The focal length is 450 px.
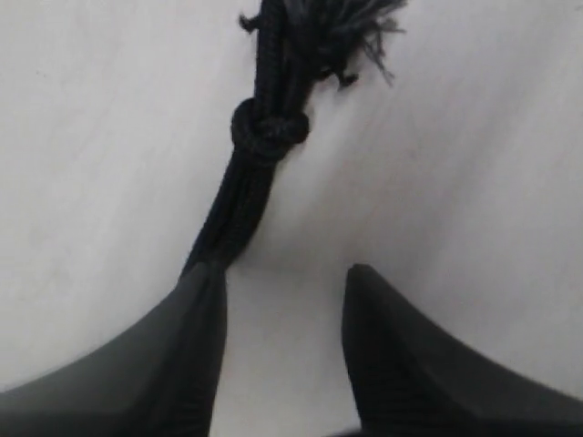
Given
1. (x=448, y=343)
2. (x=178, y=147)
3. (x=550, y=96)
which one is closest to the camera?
(x=448, y=343)

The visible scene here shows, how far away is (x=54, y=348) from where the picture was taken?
180mm

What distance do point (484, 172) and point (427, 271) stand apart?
0.035m

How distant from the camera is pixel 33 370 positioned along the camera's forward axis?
185mm

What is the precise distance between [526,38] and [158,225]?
12.7 centimetres

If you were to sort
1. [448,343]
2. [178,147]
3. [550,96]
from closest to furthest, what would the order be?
[448,343], [550,96], [178,147]

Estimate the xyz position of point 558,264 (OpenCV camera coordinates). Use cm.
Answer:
(8.0, 2.0, 13.4)

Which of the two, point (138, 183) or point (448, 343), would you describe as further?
point (138, 183)

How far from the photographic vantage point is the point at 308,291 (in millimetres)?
152

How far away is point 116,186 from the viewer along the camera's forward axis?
0.157 m

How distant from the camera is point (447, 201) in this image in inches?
5.37

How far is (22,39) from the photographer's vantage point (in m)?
0.151

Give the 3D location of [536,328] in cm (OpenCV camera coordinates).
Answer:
(7.6, 4.0, 14.0)

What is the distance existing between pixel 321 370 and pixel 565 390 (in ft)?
0.254

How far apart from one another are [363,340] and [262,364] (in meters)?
0.073

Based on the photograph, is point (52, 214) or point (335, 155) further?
point (52, 214)

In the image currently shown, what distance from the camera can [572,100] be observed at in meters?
0.124

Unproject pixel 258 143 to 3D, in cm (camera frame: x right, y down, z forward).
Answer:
(-0.9, -1.6, 12.8)

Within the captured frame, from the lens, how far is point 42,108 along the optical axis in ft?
0.510

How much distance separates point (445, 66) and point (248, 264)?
88mm

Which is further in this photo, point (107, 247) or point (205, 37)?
point (107, 247)

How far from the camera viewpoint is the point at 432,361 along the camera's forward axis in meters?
0.072

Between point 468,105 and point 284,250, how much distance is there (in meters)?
0.072
